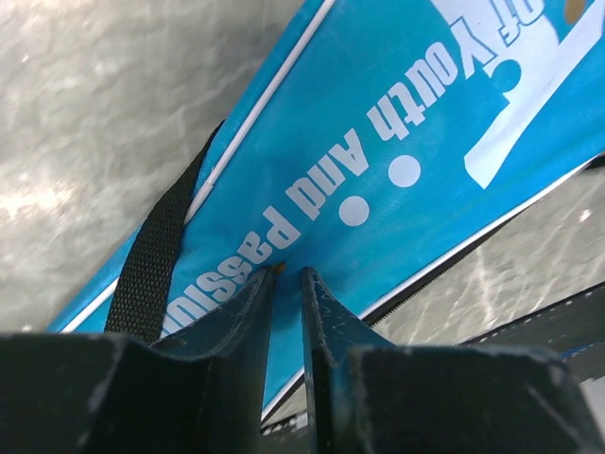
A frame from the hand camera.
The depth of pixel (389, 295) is 18.8 cm.
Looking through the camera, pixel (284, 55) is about 13.0 cm away.
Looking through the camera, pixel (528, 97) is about 15.4 cm away.
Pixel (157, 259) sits 14.3 cm from the camera.
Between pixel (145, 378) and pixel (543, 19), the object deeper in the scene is pixel (543, 19).
